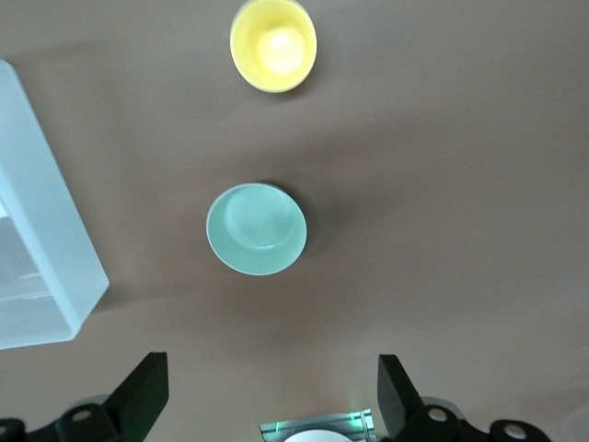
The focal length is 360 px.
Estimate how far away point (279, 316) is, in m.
0.53
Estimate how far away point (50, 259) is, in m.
0.40
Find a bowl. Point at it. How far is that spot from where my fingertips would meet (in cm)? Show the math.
Where the fingertips would meet: pixel (274, 359), depth: about 16.4 cm
Bowl: pixel (256, 226), depth: about 46.6 cm
Forward = object depth - fingertip depth = 46.6 - 16.4 = 30.2 cm
Right of the fingertips: about -4.3 cm
Down from the fingertips: about -6.1 cm
Straight-line distance = sqrt(forward^2 + right^2 + down^2) = sqrt(30.2^2 + (-4.3)^2 + (-6.1)^2) = 31.1 cm
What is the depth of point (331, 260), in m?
0.49
